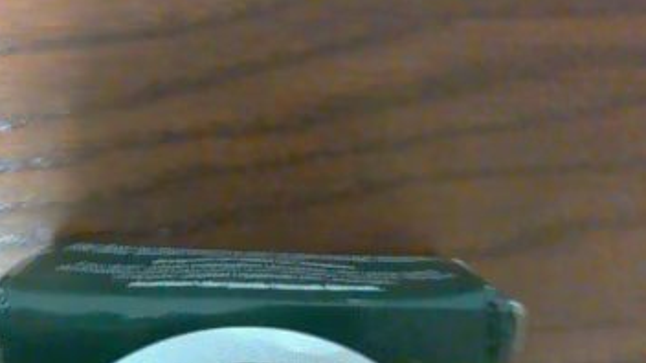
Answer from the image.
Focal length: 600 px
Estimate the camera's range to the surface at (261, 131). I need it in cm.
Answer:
9.2 centimeters
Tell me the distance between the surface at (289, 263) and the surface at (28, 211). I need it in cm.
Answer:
4.2 centimeters
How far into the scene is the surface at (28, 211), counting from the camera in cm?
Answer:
8.8 centimeters
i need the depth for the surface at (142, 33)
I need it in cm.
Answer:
8.8 centimeters
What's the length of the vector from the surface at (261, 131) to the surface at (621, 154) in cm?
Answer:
5.6 centimeters
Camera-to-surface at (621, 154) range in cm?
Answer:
10.0 centimeters
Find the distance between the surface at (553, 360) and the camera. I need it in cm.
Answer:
10.2 centimeters
